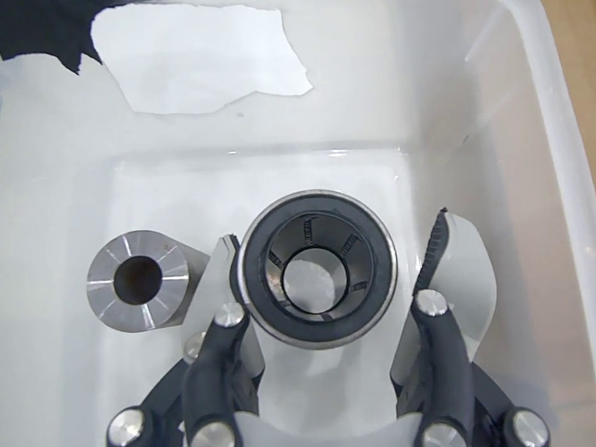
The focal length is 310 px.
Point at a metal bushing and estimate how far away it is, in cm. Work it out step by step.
Location: (137, 291)
Edges: (120, 330), (161, 234)
Size in the image = sqrt((161 - 120)^2 + (330 - 234)^2) = 104 px
Physical size ≈ 3.7 cm
Distance from the camera = focal length * physical size / size in the image = 310 * 3.7 / 104 = 11.0 cm
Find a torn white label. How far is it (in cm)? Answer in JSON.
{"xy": [199, 60], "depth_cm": 11.5}
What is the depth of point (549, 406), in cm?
8.7
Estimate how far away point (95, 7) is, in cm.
9.0
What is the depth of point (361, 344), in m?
0.162
